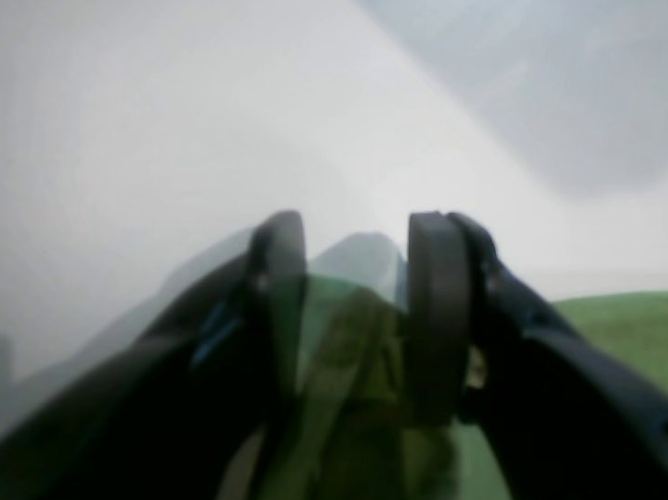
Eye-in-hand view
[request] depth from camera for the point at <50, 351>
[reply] about 103 mm
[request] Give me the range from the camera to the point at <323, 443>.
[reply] about 103 mm
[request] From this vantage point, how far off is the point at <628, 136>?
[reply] about 136 mm
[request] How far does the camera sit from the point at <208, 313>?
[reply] about 81 mm
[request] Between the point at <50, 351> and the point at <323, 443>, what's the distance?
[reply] about 58 mm
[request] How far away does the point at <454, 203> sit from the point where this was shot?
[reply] about 122 mm
